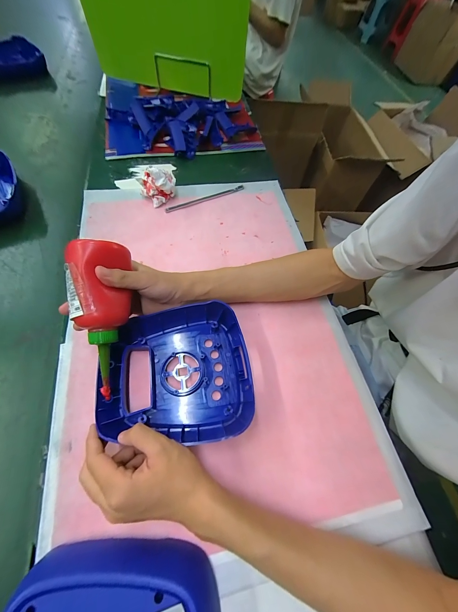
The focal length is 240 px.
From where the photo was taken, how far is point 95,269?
25.0 centimetres

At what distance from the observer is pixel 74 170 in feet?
1.65

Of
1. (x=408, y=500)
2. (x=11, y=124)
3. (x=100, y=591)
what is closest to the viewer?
(x=100, y=591)

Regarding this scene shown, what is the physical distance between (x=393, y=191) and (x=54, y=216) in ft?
4.66

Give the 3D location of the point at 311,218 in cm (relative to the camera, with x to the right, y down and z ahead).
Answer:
(39.5, -41.9, 115.1)

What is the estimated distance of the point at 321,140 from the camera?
1215mm

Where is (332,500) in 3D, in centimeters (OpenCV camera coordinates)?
(11.6, 21.9, 26.9)

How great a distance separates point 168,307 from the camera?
0.33 metres

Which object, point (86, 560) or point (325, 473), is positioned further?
point (325, 473)

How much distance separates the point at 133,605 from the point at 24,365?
289mm

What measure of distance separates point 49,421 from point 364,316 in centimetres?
55.5

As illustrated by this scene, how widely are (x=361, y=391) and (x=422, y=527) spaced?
146 mm

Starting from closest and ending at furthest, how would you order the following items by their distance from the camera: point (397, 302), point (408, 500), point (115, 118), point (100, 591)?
1. point (100, 591)
2. point (408, 500)
3. point (397, 302)
4. point (115, 118)

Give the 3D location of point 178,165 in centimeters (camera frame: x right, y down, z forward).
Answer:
(-11.2, -31.3, 53.5)

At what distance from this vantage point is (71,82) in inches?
26.89

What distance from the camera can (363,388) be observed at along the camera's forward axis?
340 millimetres

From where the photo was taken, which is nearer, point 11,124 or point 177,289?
point 177,289

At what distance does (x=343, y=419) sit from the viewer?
31.6cm

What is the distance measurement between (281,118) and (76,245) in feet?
4.03

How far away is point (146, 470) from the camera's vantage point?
0.22 m

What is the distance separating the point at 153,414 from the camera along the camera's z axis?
292mm

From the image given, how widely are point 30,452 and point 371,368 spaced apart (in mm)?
514

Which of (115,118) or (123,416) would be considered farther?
(115,118)
